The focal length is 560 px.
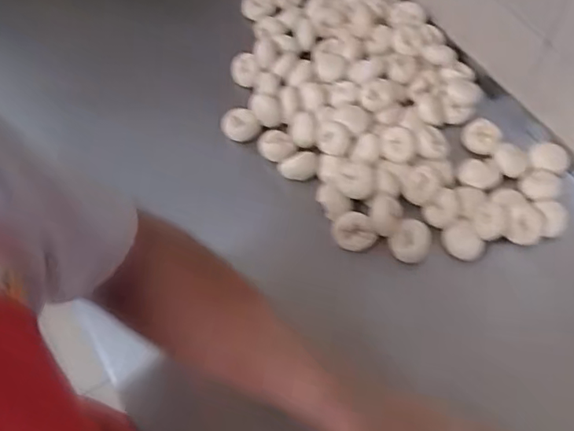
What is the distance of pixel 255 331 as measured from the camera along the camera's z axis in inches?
18.54

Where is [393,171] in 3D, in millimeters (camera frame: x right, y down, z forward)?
(133, -55, 706)

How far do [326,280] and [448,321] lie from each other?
18.4 cm

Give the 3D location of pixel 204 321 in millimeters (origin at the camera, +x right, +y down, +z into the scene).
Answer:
(-69, 88, 472)

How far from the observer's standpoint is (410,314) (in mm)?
805

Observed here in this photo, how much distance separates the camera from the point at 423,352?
807 millimetres

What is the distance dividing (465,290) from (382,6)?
0.425 m

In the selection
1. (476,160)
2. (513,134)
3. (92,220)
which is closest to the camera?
(92,220)

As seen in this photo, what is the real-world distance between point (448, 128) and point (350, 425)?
46.3 centimetres

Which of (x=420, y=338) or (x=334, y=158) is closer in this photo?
(x=334, y=158)

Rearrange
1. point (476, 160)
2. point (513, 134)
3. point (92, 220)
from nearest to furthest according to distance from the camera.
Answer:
point (92, 220), point (476, 160), point (513, 134)

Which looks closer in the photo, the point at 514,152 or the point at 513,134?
the point at 514,152

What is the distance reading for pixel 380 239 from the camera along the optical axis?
2.248 feet

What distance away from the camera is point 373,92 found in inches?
29.55

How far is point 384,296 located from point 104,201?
525 mm

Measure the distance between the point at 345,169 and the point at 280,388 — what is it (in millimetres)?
321

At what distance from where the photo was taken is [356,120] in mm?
738

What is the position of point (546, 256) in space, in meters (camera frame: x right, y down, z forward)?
(0.317, 0.050, 0.692)

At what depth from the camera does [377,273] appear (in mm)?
803

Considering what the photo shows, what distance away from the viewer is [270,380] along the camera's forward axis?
472 millimetres

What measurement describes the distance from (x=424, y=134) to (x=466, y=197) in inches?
3.73

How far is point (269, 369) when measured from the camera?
18.57 inches

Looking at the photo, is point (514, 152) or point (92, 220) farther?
point (514, 152)
